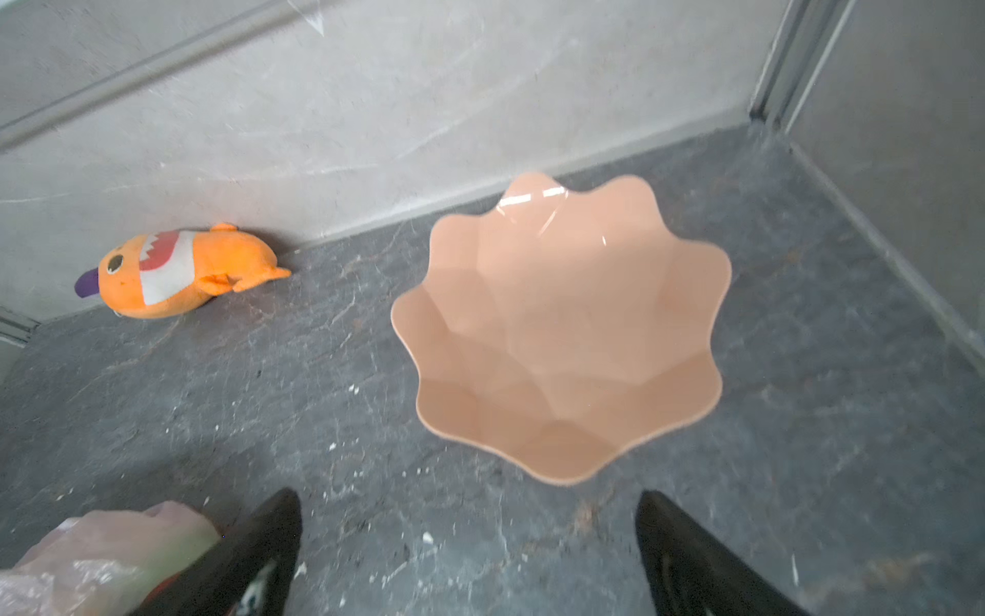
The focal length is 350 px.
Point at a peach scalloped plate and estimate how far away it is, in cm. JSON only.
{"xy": [558, 331], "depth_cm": 32.6}
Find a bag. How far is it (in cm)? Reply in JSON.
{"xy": [106, 555], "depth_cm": 23.8}
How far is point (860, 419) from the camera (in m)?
0.23
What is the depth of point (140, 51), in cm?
31.4
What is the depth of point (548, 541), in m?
0.25
